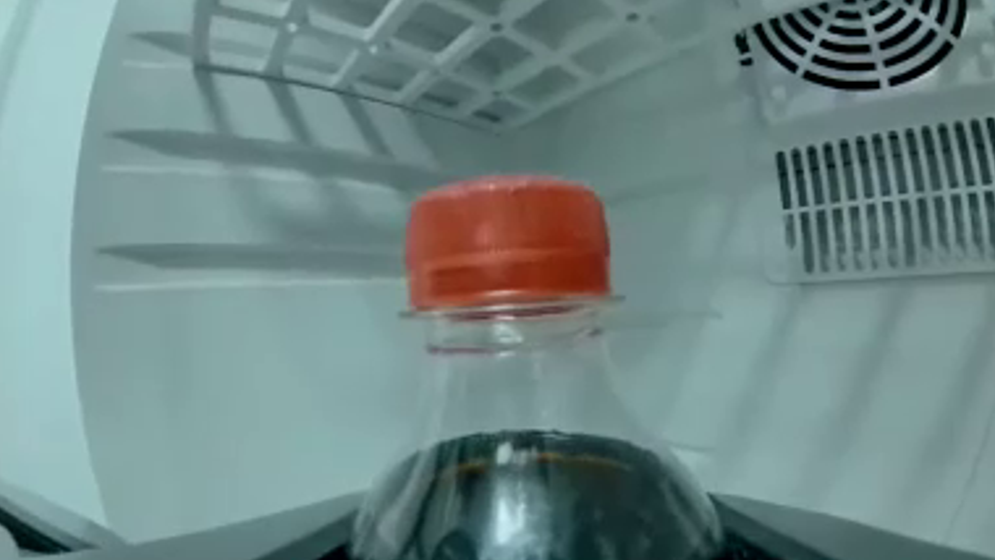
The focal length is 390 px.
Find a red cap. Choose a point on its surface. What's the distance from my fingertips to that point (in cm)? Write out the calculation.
Where the fingertips would meet: at (518, 490), depth: about 10.7 cm
Red cap: at (498, 239), depth: about 6.7 cm
Forward = object depth - fingertip depth = 6.7 - 10.7 = -4.0 cm
Right of the fingertips: about -0.1 cm
Down from the fingertips: about -6.4 cm
Distance = sqrt(forward^2 + right^2 + down^2) = sqrt((-4.0)^2 + (-0.1)^2 + (-6.4)^2) = 7.5 cm
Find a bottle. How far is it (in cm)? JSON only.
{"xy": [538, 558], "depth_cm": 6.4}
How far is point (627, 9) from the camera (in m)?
0.11
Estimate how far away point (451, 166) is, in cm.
18.5
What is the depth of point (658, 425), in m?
0.17
